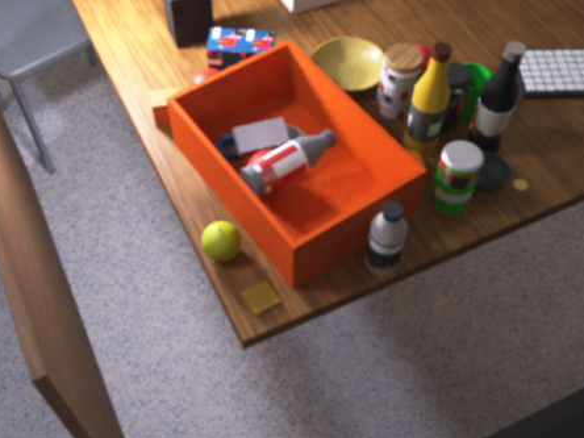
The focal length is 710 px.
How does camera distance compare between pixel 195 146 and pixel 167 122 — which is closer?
pixel 195 146

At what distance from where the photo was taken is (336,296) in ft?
3.712

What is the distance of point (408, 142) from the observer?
4.231 feet

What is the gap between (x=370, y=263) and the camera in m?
1.148

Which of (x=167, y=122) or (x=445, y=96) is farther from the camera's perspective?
(x=167, y=122)

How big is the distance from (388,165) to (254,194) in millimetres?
237

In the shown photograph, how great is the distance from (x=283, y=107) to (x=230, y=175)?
11.77 inches

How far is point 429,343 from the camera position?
204.6cm

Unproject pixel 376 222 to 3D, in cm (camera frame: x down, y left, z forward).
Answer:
(0.6, -12.9, 107.8)

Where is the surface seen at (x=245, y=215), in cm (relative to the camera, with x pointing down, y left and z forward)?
(-0.7, 7.7, 115.8)

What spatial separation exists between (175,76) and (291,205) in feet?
1.310

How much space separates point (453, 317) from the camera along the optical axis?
2.096 m

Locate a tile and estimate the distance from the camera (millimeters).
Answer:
[261, 297], 1120 millimeters

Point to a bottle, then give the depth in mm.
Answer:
(286, 162), 1137 mm

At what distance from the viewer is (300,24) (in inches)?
59.67

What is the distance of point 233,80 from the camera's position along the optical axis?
127.9 centimetres

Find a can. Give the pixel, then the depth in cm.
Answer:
[457, 176], 114.4 cm

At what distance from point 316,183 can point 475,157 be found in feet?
0.915

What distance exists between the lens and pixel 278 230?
41.68 inches
